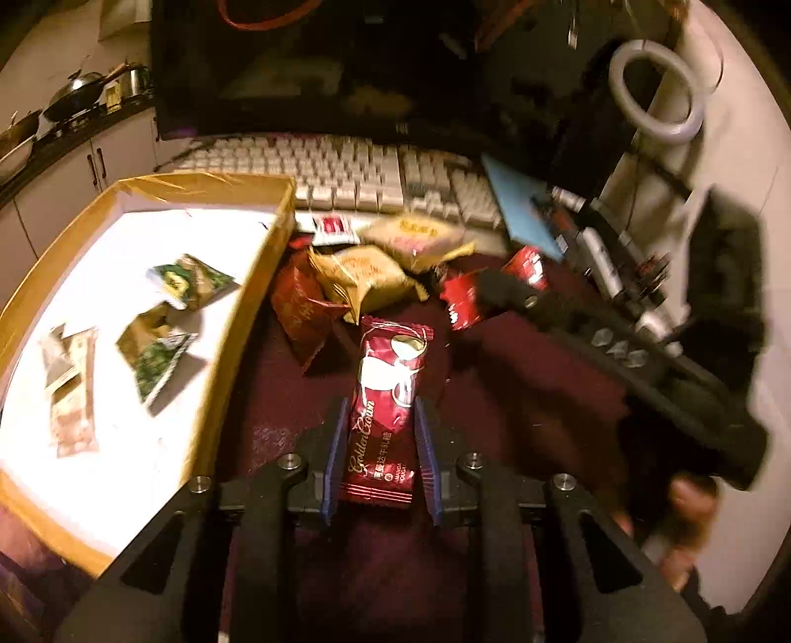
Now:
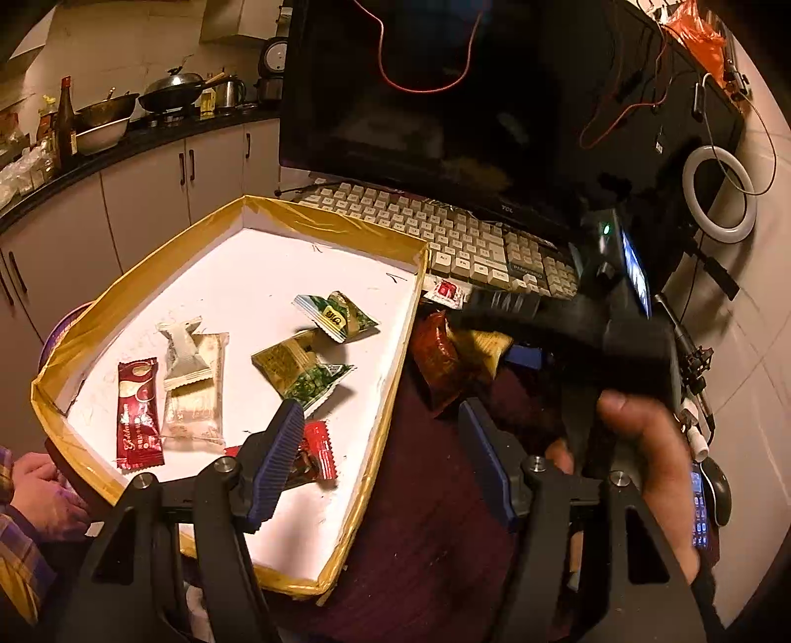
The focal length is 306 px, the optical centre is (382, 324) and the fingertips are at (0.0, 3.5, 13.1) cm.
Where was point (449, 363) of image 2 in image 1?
[307, 306]
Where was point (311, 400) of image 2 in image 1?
[156, 379]
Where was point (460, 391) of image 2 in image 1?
[324, 339]
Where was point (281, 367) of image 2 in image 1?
[134, 349]
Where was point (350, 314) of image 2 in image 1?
[201, 276]
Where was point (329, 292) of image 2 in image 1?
[178, 257]
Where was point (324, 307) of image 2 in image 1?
[166, 274]
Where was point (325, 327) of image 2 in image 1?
[168, 296]
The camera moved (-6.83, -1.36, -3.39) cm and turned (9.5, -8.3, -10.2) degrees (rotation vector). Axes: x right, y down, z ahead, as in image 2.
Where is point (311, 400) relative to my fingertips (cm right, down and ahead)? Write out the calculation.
Match in image 1: (156, 379)
Lens distortion: too large to triangulate
Estimated depth ≈ 18.1 cm
Right of the camera ≈ -4.3 cm
Down from the camera ≈ 4.7 cm
From the fingertips = (right, down, depth) - fingertips = (-4.3, 4.7, 18.1) - (0.0, 3.5, 13.1) = (-4.3, 1.2, 5.0) cm
Between the fingers? no
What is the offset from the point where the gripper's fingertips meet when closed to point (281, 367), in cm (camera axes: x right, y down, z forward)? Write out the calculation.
Match in image 1: (134, 349)
Lens distortion: too large to triangulate
Estimated depth ≈ 19.4 cm
Right of the camera ≈ -6.7 cm
Down from the camera ≈ 2.9 cm
From the fingertips = (right, down, depth) - fingertips = (-6.7, 2.9, 19.4) - (0.0, 3.5, 13.1) = (-6.7, -0.6, 6.3) cm
Between the fingers? no
